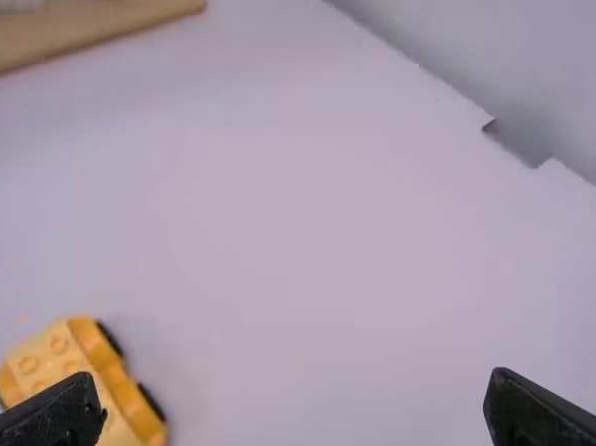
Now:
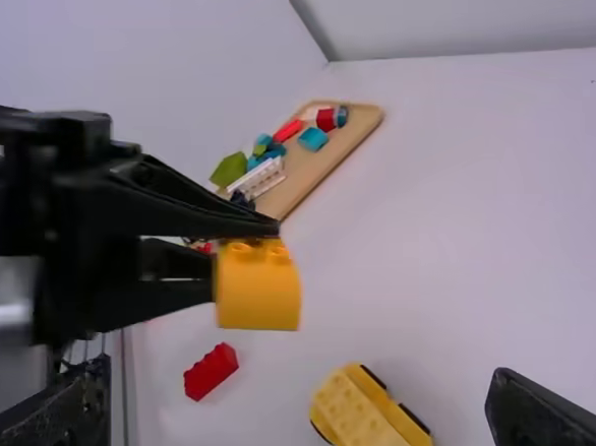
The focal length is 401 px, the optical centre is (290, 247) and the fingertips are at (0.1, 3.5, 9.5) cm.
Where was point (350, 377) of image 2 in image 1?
[76, 337]
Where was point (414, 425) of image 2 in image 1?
[149, 409]
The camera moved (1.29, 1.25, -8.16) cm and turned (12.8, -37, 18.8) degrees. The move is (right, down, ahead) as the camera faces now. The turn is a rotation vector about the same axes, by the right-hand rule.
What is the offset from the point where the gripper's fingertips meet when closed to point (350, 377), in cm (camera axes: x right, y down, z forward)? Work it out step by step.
Match in image 1: (76, 337)
Lens distortion: small
With the camera's turn undone = (76, 337) rotated by (-12.8, 37, -18.8) degrees = (399, 449)
Parallax in y = 449 - 377 = 72 px
Pixels from centre = 449 - 247 = 202 px
Depth = (focal length * move down - pixels from centre * move ahead) / parallax = (401 * 1.25 - 202 * (-8.16)) / 72 = (501.25 - (-1648.32)) / 72 = 2149.57 / 72 = 29.9 cm
Right of the camera = (x - centre x) * depth / focal length = (350 - 290) * 29.9 / 401 = 4.5 cm
Down from the camera = (y - centre y) * depth / focal length = (377 - 247) * 29.9 / 401 = 9.7 cm
From the fingertips = (right, down, depth) - fingertips = (4.5, 9.7, 29.9) - (0.1, 3.5, 9.5) = (4.4, 6.2, 20.4) cm
Is that point where the fingertips would close? no
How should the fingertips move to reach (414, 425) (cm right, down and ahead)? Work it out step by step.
Match in image 1: (149, 409)
Lens distortion: small
With the camera's turn undone = (149, 409) rotated by (-12.8, 37, -18.8) degrees = (502, 532)
Parallax in y = 532 - 425 = 107 px
Pixels from centre = 532 - 247 = 285 px
Depth = (focal length * move down - pixels from centre * move ahead) / parallax = (401 * 1.25 - 285 * (-8.16)) / 107 = (501.25 - (-2325.6)) / 107 = 2826.85 / 107 = 26.4 cm
Right of the camera ≈ 8.3 cm
Down from the camera ≈ 11.8 cm
From the fingertips = (right, down, depth) - fingertips = (8.3, 11.8, 26.4) - (0.1, 3.5, 9.5) = (8.2, 8.3, 16.9) cm
Is that point where the fingertips would close? no
